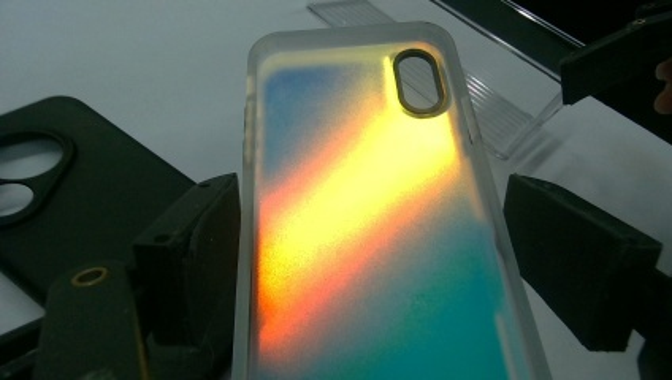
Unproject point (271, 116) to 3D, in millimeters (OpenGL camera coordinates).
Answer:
(-19, 21, -99)

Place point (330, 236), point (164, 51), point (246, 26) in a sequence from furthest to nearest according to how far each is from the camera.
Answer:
1. point (246, 26)
2. point (164, 51)
3. point (330, 236)

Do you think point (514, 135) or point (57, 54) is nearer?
point (57, 54)

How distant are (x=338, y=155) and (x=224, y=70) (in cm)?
19.5

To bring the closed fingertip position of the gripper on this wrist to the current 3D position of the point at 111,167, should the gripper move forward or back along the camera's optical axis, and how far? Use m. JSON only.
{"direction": "forward", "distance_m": 0.053}

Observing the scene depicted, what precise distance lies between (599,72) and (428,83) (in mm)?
158

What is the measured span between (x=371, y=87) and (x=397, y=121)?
1.3 cm

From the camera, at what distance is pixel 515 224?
0.09m

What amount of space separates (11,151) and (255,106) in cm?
14.7

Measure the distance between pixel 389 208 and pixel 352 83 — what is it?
0.04m

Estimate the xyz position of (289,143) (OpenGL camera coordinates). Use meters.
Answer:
(-0.013, 0.013, -0.096)

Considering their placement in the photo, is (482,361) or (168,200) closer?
(482,361)

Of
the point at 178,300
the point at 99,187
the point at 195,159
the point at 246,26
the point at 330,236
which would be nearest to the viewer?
the point at 178,300

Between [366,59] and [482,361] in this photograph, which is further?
[366,59]

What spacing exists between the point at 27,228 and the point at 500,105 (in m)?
0.35

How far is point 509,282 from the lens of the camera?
0.265 feet

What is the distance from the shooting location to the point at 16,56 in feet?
0.68

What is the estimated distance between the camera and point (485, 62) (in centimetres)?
38.1

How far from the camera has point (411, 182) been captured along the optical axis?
9.1 centimetres

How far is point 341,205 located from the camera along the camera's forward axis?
0.09m

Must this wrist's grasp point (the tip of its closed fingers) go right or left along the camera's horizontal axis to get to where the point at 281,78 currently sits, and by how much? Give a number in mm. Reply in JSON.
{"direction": "left", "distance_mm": 26}

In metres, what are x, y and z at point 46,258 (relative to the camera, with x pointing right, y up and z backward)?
(-0.112, -0.027, -0.132)

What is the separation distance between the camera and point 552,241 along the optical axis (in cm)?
7.5

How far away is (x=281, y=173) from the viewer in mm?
93

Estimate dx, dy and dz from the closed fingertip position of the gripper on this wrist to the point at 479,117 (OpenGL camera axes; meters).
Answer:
(0.117, 0.066, -0.193)

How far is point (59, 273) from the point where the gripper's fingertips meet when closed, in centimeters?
12.1

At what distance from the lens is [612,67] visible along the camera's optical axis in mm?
172
